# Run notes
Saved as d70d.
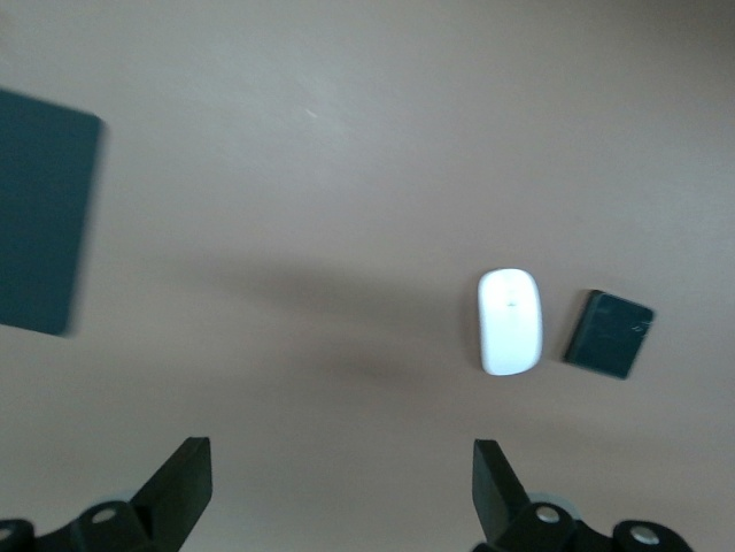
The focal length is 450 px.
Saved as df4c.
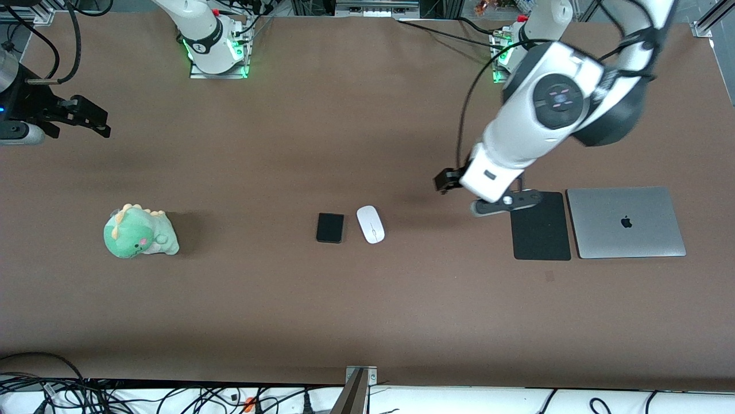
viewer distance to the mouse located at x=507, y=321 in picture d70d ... 45 centimeters
